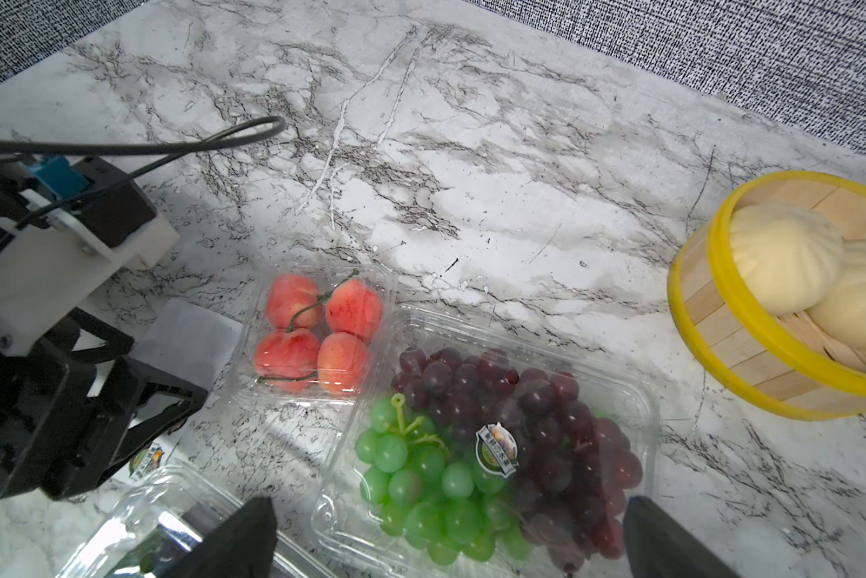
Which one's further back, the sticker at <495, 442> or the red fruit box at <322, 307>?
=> That's the red fruit box.
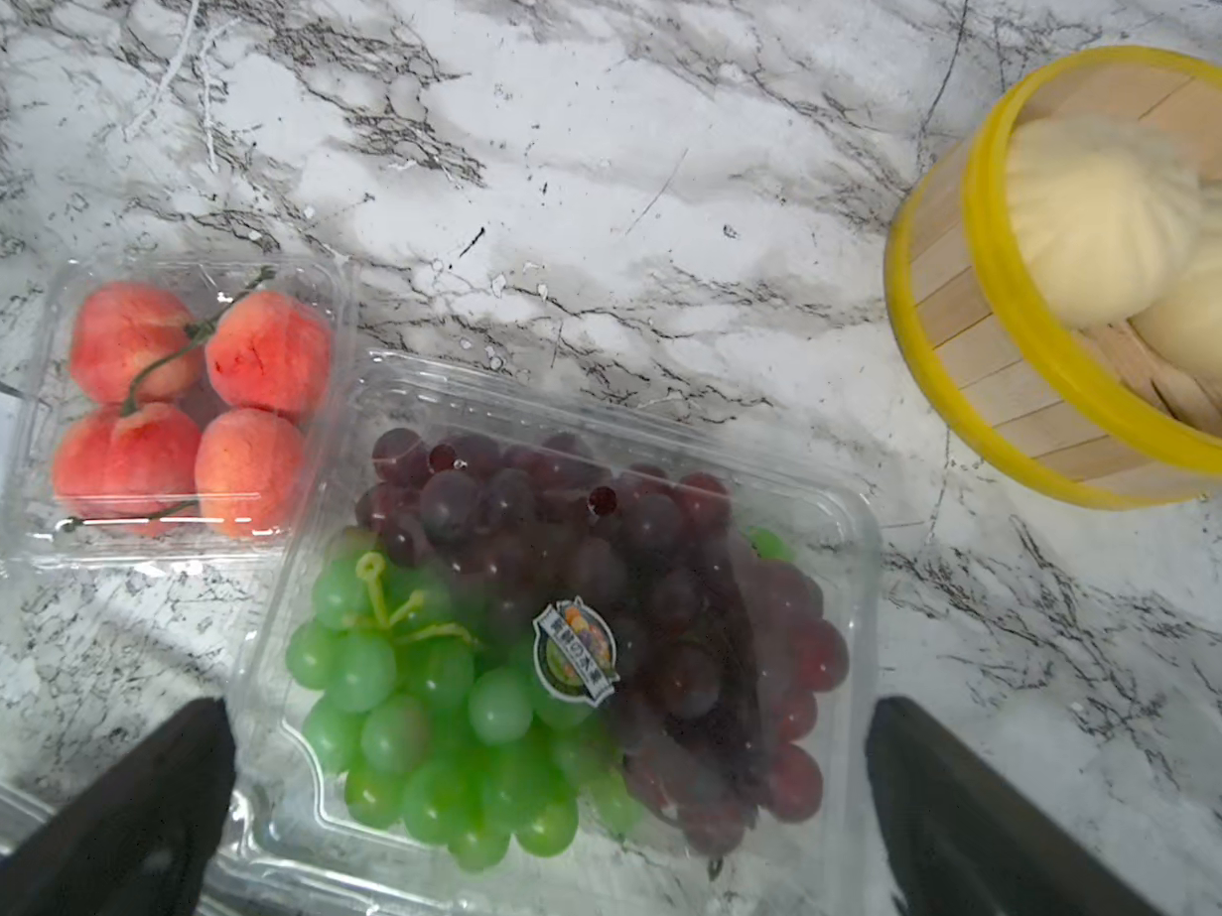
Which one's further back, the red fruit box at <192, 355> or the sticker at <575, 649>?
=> That's the red fruit box.
